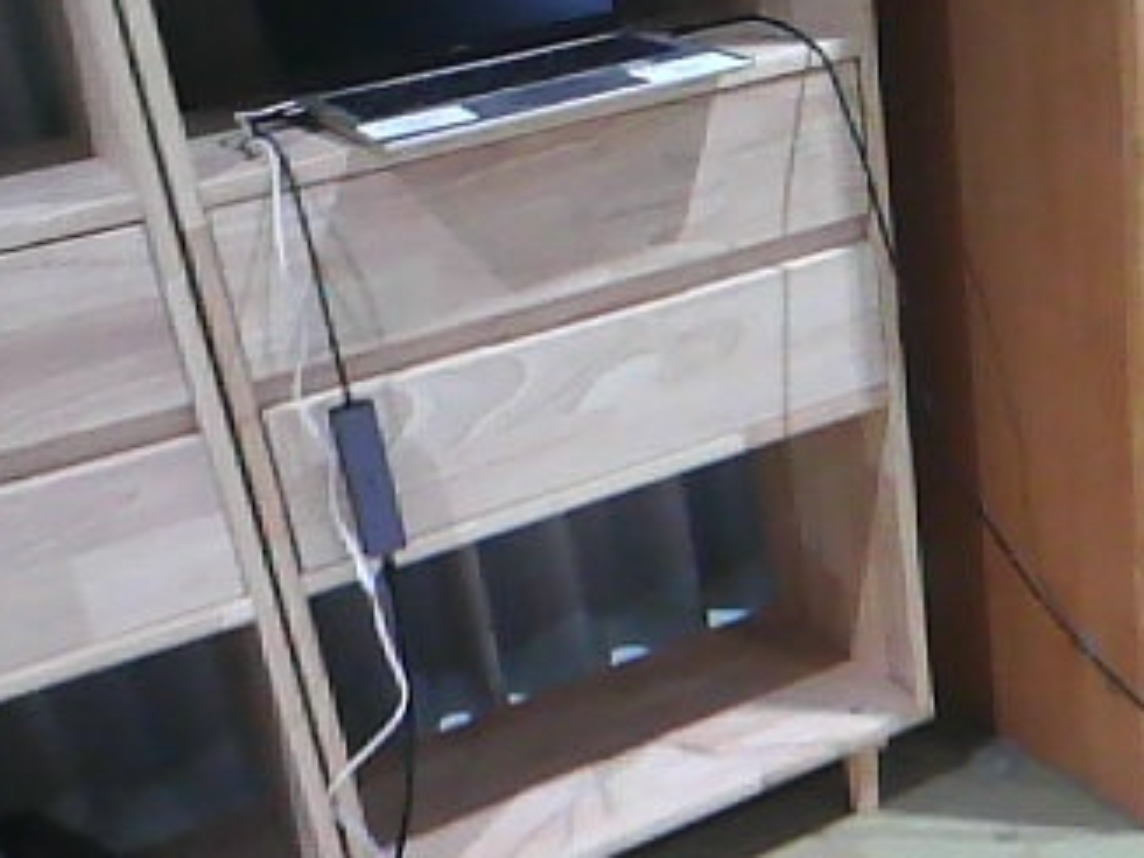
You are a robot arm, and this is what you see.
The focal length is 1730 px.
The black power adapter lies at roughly 129.6 cm from the camera.
